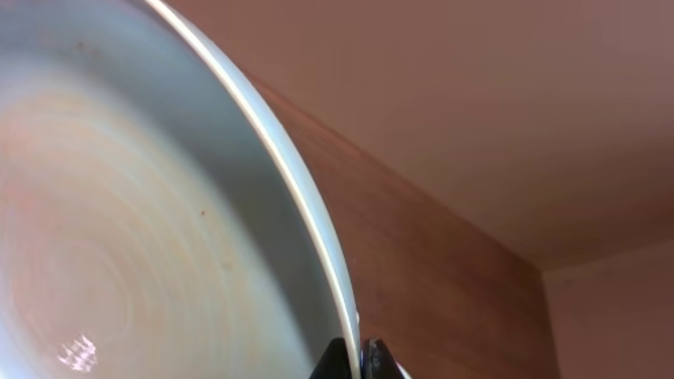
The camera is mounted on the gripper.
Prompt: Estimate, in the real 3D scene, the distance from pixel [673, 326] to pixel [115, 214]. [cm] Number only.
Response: 87.8

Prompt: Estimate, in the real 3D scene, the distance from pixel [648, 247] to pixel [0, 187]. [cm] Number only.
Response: 92.2

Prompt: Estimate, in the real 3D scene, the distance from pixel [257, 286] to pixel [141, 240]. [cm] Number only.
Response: 3.5

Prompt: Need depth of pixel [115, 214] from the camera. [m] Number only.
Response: 0.122

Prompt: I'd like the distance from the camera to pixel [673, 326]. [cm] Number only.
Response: 69.9

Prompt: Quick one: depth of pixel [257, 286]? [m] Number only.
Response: 0.115

